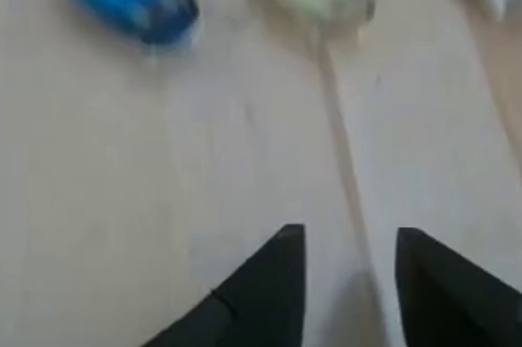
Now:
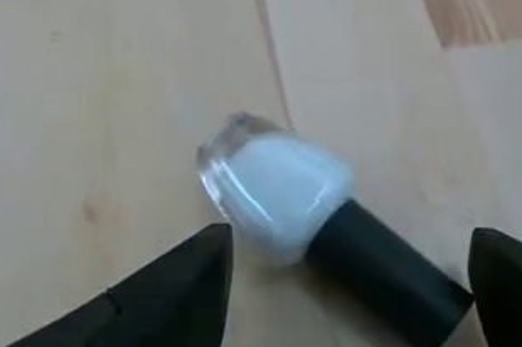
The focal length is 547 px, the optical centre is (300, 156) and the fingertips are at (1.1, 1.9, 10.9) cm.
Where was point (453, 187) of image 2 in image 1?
out of view
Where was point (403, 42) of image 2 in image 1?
[515, 277]
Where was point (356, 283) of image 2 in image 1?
out of view
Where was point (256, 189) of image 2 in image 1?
out of view
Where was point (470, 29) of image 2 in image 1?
out of view
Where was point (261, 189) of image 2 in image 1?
out of view
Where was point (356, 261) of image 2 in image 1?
out of view
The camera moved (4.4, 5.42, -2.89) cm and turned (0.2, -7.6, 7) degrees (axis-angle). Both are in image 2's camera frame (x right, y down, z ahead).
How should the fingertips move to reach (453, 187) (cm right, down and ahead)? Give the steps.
In image 1: out of view, so can't triangulate
Estimated depth ~ 13.2 cm
Right of the camera = (x - centre x) * depth / focal length = (453 - 300) * 13.2 / 547 = 3.7 cm
Down from the camera = (y - centre y) * depth / focal length = (187 - 156) * 13.2 / 547 = 0.7 cm
Offset = (right, down, depth) - fingertips = (3.7, 0.7, 13.2) - (1.1, 1.9, 10.9) = (2.6, -1.2, 2.3) cm
Between the fingers? no
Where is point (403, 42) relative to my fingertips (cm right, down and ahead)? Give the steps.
In image 1: (515, 277)
Lens distortion: small
Corrected for the turn = (515, 277) rotated by (-0.2, 7.6, -7) degrees = (619, 254)
Parallax in x = 619 - 403 = 216 px
Pixels from centre = 619 - 300 = 319 px
Depth = (focal length * move right - pixels from centre * move ahead) / parallax = (547 * 4.4 - 319 * (-2.89)) / 216 = (2406.8 - (-921.91)) / 216 = 3328.71 / 216 = 15.4 cm
Right of the camera = (x - centre x) * depth / focal length = (403 - 300) * 15.4 / 547 = 2.9 cm
Down from the camera = (y - centre y) * depth / focal length = (42 - 156) * 15.4 / 547 = -3.2 cm
Offset = (right, down, depth) - fingertips = (2.9, -3.2, 15.4) - (1.1, 1.9, 10.9) = (1.8, -5.1, 4.5) cm
Between the fingers? no
